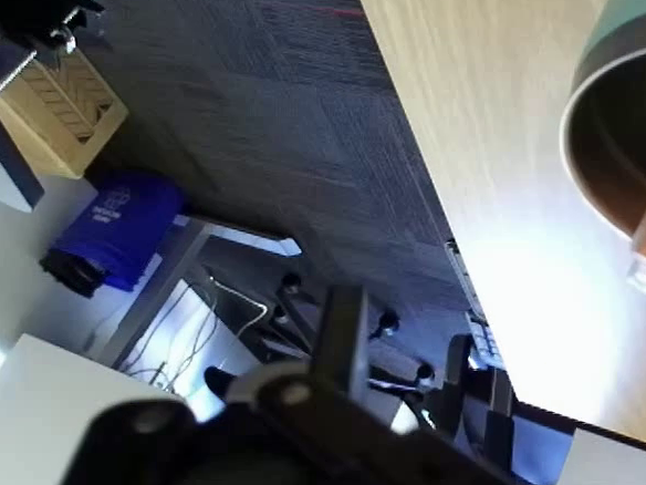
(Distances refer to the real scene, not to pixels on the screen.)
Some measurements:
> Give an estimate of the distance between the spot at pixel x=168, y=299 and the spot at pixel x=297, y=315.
approximately 47.9 centimeters
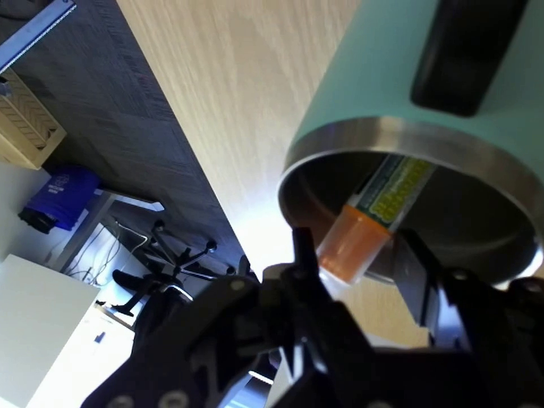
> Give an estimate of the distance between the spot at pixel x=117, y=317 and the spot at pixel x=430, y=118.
approximately 262.1 centimeters
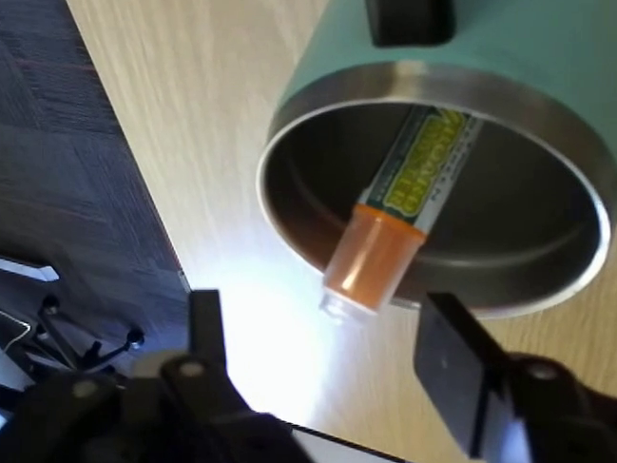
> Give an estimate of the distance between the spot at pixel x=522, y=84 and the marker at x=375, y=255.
approximately 6.6 centimeters
